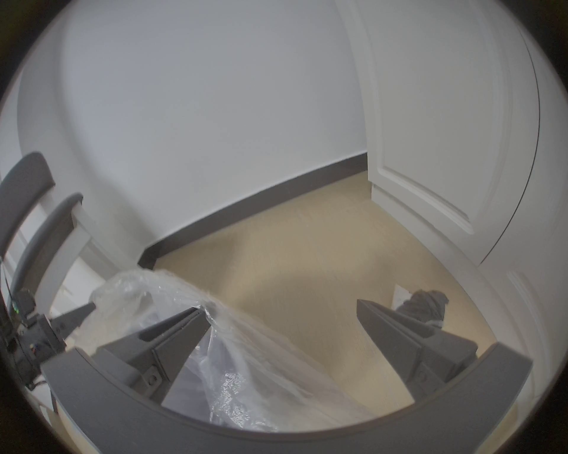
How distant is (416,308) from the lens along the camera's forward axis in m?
0.144

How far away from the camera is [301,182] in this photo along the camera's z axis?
63.6cm

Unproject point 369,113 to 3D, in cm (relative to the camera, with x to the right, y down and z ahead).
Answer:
(21.8, -29.5, 30.9)

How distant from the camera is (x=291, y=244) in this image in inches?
19.17

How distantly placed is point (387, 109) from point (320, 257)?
0.407 m

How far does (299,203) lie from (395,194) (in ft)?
1.215

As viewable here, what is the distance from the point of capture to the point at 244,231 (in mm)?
618

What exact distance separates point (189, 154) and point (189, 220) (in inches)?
11.35

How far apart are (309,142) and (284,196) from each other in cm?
24.9

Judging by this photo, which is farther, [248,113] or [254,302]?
[248,113]

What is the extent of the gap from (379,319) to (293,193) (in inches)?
24.58

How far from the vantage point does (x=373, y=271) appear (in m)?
0.335

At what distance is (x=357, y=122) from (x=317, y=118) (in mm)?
184

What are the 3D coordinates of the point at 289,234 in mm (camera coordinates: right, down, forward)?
(14, 24, 523)

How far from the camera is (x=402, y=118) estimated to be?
0.228 meters

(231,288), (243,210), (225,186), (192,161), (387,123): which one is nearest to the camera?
(387,123)

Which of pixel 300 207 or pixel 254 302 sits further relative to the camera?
pixel 300 207

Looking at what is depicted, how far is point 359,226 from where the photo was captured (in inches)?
17.78

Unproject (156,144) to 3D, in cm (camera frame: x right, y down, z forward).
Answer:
(-46.2, -29.8, 40.5)

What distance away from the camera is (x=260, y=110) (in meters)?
0.437

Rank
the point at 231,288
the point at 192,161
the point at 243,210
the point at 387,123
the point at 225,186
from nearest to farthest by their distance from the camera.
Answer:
the point at 387,123
the point at 231,288
the point at 192,161
the point at 225,186
the point at 243,210

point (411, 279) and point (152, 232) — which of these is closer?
point (411, 279)

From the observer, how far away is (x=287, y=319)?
0.321 m
